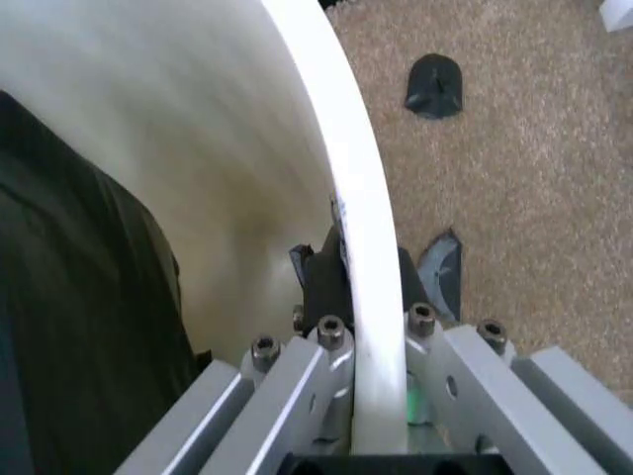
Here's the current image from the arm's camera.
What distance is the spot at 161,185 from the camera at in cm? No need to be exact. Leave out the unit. 23
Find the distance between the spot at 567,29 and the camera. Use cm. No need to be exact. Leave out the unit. 35
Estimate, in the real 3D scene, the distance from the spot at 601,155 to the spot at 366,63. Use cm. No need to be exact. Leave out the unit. 25
